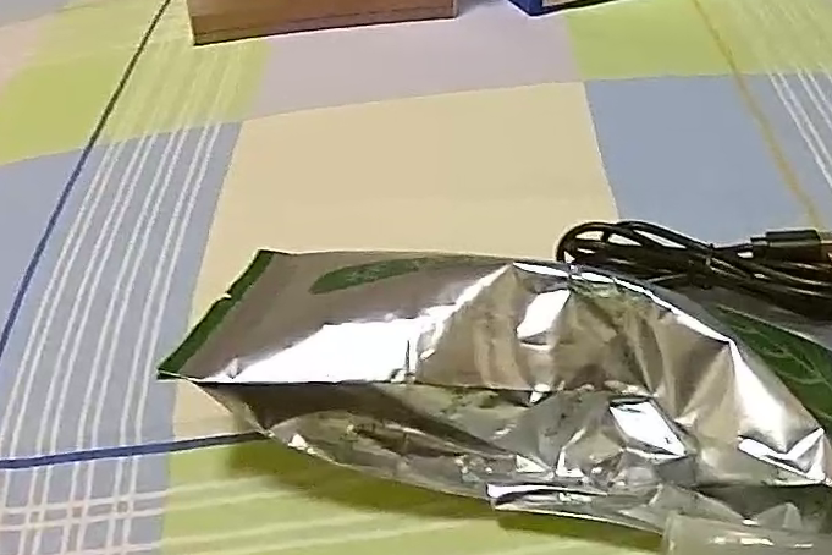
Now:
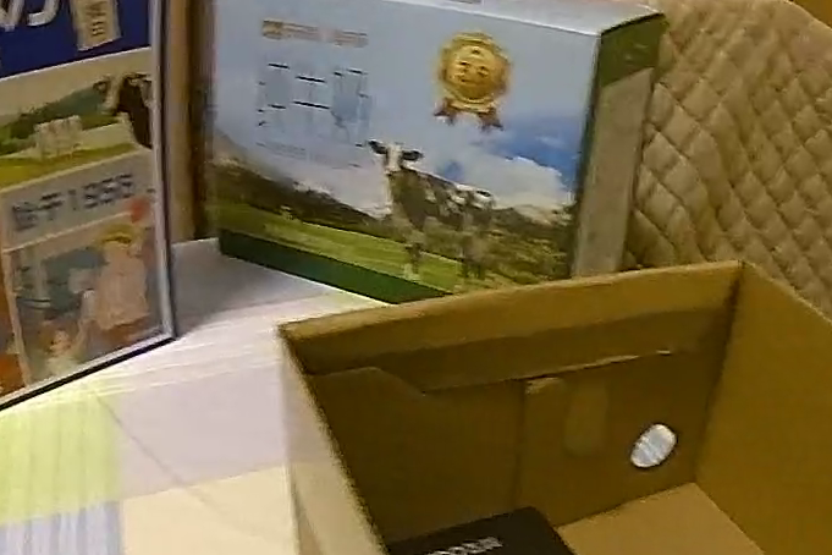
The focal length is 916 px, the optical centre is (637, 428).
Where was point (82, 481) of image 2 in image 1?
out of view
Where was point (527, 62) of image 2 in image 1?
out of view
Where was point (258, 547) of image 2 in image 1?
out of view
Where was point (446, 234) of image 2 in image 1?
out of view
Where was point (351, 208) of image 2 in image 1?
out of view
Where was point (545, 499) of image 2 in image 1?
out of view
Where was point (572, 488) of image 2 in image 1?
out of view
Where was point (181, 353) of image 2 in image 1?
out of view
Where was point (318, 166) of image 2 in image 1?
out of view
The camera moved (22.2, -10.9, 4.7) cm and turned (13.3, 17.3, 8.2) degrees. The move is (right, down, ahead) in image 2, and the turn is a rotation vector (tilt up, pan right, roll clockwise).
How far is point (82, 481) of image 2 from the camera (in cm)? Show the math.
Same point in image 1: out of view, so can't triangulate
Estimated depth ≈ 39.5 cm
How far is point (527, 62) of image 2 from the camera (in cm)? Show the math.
Same point in image 1: out of view, so can't triangulate
Estimated depth ≈ 47.2 cm
